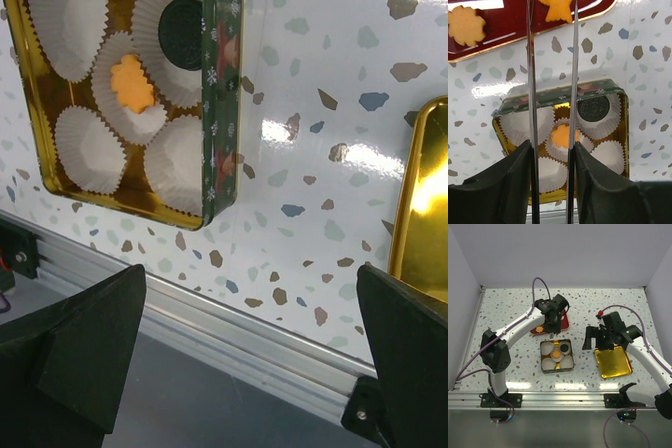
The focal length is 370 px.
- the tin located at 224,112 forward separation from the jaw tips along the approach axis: 0.15 metres
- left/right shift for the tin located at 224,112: Left: 0.02 metres
